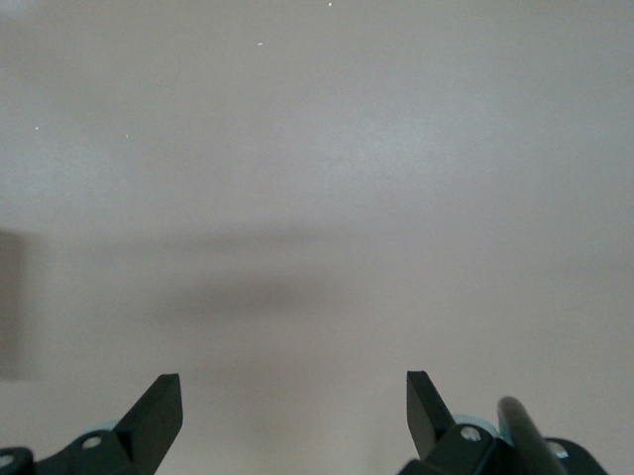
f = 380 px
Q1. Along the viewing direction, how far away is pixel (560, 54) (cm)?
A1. 54.6 centimetres

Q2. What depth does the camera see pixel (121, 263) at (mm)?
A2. 606 millimetres

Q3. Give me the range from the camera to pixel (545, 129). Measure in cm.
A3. 56.1 centimetres

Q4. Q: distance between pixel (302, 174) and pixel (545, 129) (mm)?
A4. 365 millimetres

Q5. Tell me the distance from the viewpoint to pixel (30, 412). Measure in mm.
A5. 643 millimetres

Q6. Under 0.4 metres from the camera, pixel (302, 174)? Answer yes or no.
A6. no

